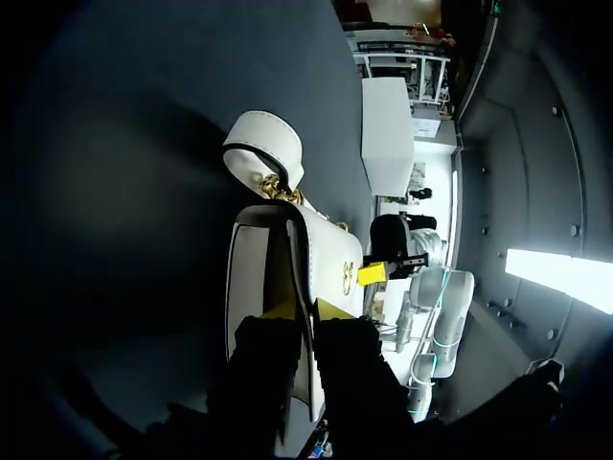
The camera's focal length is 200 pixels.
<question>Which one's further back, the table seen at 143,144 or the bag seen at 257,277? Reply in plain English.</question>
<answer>In this photo, of the table seen at 143,144 and the bag seen at 257,277, the more distant one is the bag.</answer>
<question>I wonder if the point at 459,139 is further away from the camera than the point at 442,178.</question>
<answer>No.</answer>
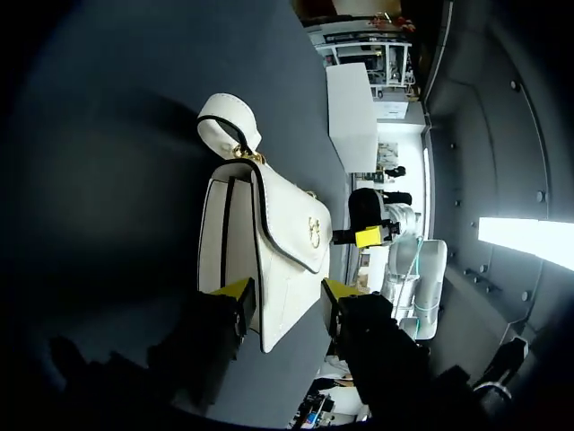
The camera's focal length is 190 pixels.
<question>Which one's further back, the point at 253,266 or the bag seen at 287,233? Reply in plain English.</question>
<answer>In this photo, of the point at 253,266 and the bag seen at 287,233, the more distant one is the bag seen at 287,233.</answer>
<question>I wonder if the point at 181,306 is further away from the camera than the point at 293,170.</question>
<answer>No.</answer>
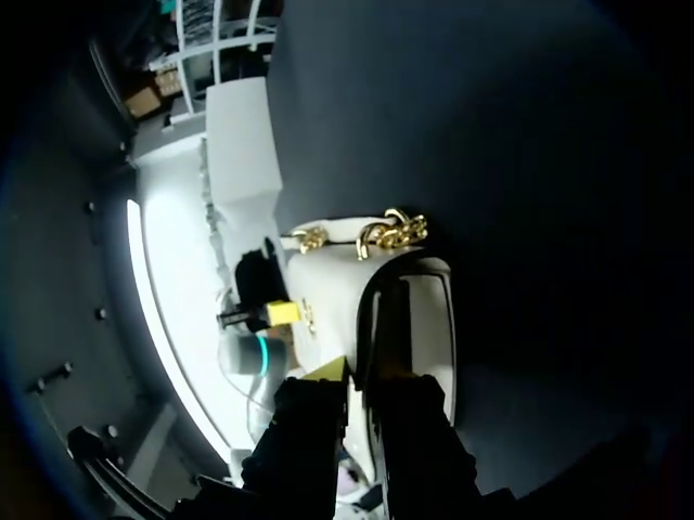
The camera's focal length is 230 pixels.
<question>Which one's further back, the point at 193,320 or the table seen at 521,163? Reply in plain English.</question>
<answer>In this photo, of the point at 193,320 and the table seen at 521,163, the more distant one is the point at 193,320.</answer>
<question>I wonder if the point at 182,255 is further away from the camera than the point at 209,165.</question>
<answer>Yes.</answer>
